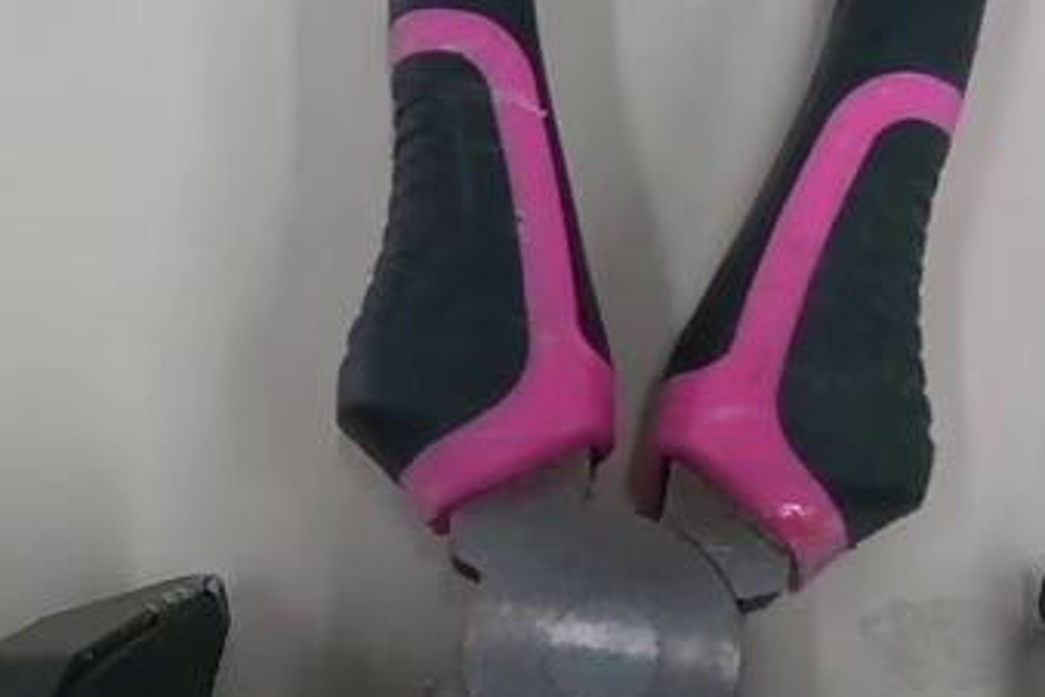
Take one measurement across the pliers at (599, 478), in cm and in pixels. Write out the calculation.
Actual span ≈ 4.3 cm
Edge pixels: (365, 451), (907, 514)
Span in pixels = √((907 − 365)² + (514 − 451)²) = 546 px
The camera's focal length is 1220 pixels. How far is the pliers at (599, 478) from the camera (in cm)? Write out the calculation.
Distance from the camera = focal length × actual span ÷ span in pixels = 1220 × 4.3 ÷ 546 = 9.6 cm
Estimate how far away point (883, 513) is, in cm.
9.4
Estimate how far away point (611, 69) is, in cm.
12.3
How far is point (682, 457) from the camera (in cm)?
9.5
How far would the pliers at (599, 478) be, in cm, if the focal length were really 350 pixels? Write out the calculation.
Distance from the camera = focal length × actual span ÷ span in pixels = 350 × 4.3 ÷ 546 = 2.8 cm
